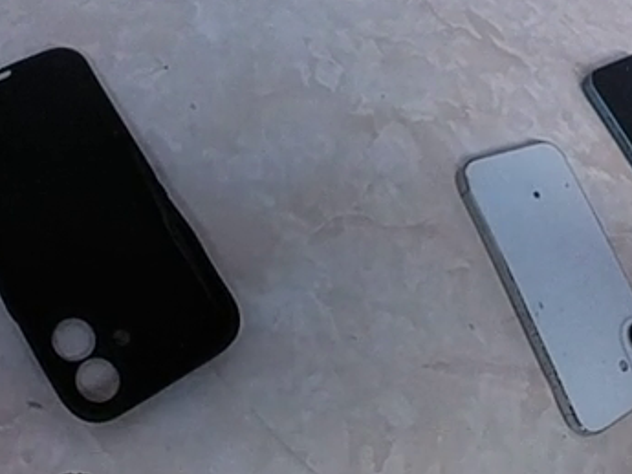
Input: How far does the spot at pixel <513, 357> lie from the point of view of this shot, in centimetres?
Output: 28.4
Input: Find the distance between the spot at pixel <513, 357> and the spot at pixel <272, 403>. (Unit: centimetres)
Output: 11.4
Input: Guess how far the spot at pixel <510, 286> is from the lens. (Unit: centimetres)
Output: 29.4
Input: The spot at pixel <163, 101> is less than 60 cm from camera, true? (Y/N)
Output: Y
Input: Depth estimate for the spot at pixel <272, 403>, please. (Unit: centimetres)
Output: 24.6
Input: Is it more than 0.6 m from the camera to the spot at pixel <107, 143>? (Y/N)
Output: N
